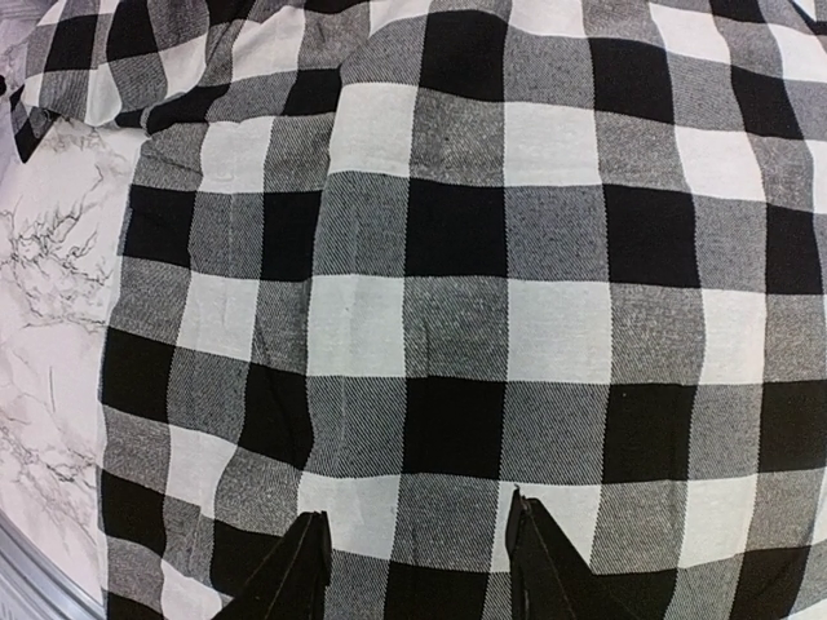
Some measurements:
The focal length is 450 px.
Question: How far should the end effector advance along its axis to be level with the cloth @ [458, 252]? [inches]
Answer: 3.8 inches

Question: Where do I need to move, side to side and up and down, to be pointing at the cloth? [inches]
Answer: 0.8 inches to the right / 1.3 inches up

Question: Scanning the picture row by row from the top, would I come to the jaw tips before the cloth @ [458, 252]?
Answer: no

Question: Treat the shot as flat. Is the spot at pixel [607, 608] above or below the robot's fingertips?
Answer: below

